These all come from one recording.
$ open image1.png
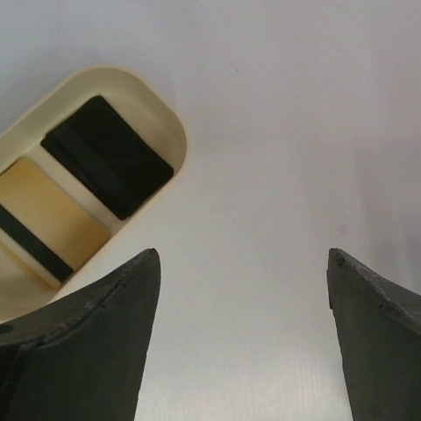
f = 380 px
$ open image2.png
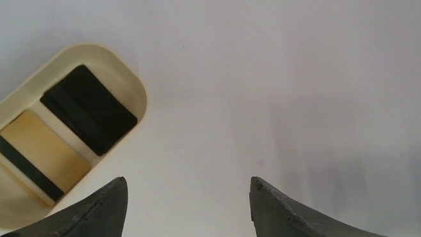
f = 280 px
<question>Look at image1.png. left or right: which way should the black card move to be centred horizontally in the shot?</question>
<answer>right</answer>
